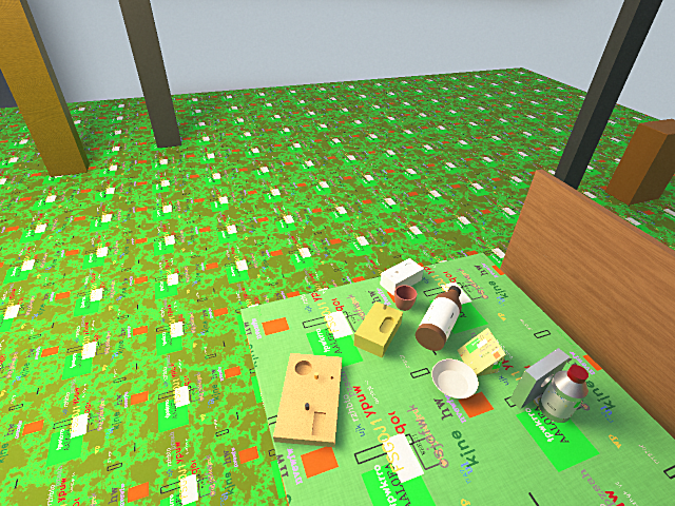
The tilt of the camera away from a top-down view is 51 degrees.
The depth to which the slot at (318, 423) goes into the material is 5 mm.
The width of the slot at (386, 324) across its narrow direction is 23 mm.
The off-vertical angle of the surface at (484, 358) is 44 degrees.
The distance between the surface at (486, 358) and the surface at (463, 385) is 73 mm.
